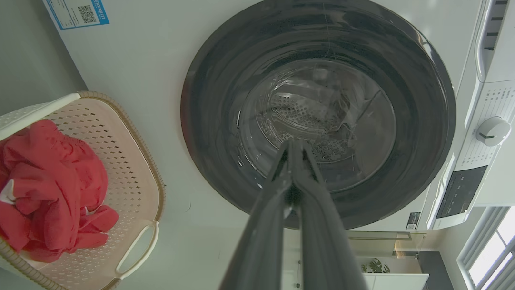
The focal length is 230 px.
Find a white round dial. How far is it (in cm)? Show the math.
Pixel: (492, 129)
Edges: (483, 143), (502, 119)
Apparent span = √((502 - 483)² + (143 - 119)²) = 31 px
Actual span ≈ 5.6 cm
Distance from the camera = focal length · actual span / apparent span = 230 · 5.6 / 31 = 41.5 cm
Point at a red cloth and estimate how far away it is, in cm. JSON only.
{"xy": [43, 181], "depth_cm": 32.4}
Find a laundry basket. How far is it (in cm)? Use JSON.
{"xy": [128, 148], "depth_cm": 43.5}
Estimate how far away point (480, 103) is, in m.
0.42
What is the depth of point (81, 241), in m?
0.40
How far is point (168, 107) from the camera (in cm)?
43.4
